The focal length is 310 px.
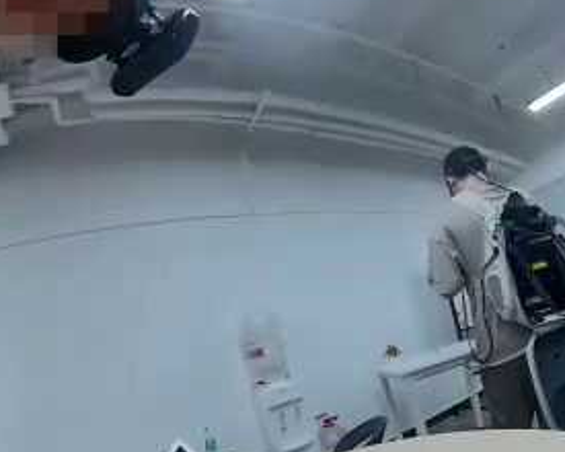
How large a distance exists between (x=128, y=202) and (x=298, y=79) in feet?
6.365

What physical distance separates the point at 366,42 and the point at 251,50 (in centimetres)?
89.3

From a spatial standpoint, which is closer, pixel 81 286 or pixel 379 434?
pixel 379 434

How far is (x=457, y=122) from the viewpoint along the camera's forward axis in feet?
12.424

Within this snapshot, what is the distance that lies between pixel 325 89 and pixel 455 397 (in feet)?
11.037

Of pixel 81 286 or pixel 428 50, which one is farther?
pixel 428 50

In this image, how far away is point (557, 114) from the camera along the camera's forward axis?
332.1 centimetres

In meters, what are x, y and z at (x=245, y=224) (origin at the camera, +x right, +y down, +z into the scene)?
(-0.286, -0.011, 2.499)

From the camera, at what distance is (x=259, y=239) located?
248.7 cm

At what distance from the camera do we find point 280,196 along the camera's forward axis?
2.714 meters

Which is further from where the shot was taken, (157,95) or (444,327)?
(444,327)

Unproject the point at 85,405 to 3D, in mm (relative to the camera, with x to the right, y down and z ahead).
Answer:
(-1301, 1012, 1640)

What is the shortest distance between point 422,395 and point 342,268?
54.42 inches

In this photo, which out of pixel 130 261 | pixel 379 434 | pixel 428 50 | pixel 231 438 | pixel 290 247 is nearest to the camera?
pixel 379 434

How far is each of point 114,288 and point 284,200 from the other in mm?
1463

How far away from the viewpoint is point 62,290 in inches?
75.17

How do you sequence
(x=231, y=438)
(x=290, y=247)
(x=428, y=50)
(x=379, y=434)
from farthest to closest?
(x=428, y=50) > (x=290, y=247) > (x=231, y=438) > (x=379, y=434)

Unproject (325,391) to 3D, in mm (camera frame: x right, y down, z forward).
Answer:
(294, 1232, 2096)

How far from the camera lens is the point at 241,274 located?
2.316 metres

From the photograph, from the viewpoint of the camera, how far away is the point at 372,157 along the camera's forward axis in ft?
10.845

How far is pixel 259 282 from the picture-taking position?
7.654 ft

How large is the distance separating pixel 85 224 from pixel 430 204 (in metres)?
3.252

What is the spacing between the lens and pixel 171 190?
244.0 centimetres
